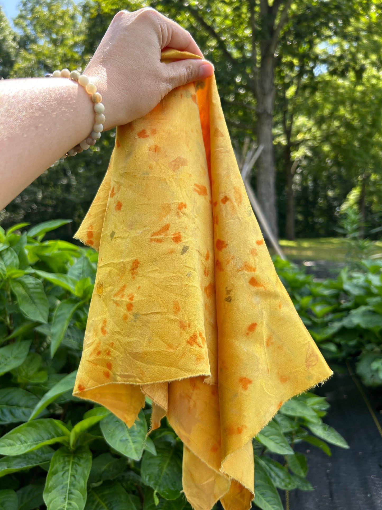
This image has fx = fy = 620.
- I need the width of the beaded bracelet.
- 6.3 centimetres
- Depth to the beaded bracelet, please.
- 51.9 centimetres
